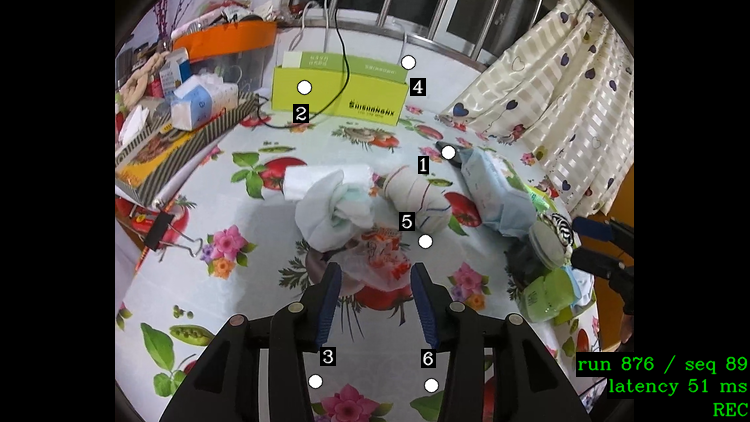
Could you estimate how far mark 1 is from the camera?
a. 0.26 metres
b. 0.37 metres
b. 0.37 metres
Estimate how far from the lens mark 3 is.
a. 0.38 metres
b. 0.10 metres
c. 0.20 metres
b. 0.10 metres
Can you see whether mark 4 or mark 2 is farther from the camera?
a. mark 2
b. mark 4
b. mark 4
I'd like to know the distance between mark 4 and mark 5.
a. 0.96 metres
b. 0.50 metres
b. 0.50 metres
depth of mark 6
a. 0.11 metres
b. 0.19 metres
a. 0.11 metres
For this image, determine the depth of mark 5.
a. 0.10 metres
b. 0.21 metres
b. 0.21 metres
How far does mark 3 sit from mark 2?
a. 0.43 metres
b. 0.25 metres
a. 0.43 metres
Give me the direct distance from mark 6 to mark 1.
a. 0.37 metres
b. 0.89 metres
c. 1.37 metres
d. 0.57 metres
a. 0.37 metres
